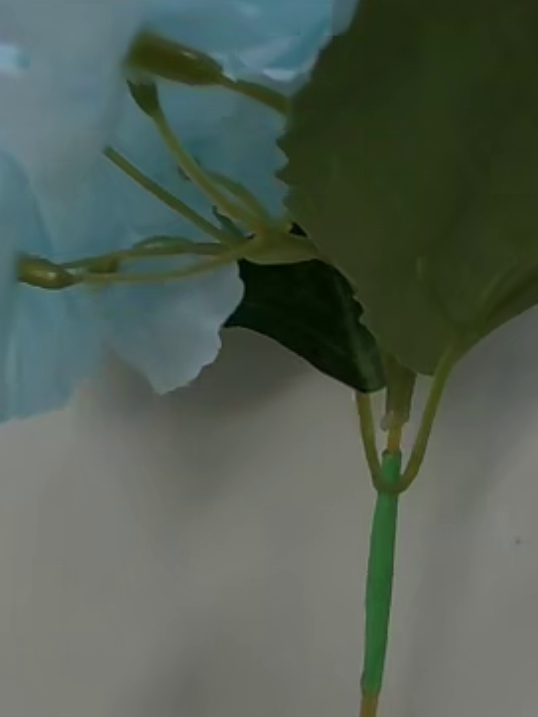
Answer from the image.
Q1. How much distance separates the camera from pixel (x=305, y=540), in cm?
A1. around 17.9 cm

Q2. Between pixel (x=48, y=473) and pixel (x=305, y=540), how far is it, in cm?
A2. around 6.1 cm

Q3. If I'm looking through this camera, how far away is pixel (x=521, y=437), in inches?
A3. around 7.3 in

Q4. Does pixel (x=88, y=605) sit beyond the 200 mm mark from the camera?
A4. no

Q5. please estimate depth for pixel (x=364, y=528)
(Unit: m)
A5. around 0.181 m

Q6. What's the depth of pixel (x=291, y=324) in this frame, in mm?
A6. around 141 mm

